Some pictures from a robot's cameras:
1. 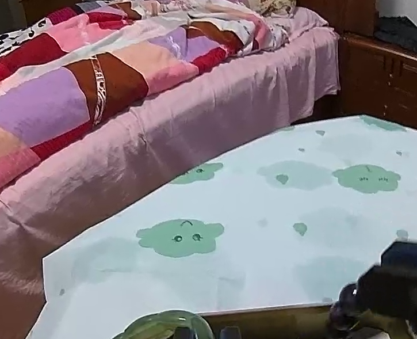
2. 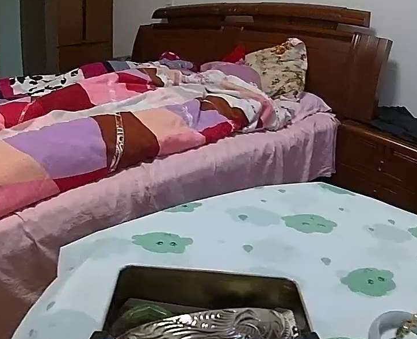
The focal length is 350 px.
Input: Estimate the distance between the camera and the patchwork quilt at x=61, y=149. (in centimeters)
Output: 85.1 centimetres.
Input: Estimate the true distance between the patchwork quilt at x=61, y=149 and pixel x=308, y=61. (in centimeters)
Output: 146.1 centimetres.
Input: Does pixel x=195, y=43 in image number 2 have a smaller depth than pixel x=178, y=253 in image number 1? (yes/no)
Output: No.
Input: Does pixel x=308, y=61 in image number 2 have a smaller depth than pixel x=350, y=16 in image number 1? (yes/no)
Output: No.
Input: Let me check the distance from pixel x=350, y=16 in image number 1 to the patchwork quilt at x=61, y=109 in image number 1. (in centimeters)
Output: 137.3 centimetres.
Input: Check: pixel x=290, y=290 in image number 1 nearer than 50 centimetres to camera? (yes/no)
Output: Yes.
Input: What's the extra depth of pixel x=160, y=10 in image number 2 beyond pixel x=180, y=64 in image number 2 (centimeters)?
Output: 51.3 centimetres.
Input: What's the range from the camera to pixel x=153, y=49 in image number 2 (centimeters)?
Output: 271.9 centimetres.
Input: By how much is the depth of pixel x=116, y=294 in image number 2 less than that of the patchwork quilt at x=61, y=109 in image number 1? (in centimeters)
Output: 47.9 centimetres.
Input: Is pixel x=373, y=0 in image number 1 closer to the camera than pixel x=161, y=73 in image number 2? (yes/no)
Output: Yes.
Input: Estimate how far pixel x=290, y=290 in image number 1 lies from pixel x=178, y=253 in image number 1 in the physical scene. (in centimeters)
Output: 8.6 centimetres.
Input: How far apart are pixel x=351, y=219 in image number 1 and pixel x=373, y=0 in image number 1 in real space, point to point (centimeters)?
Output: 156.7 centimetres.
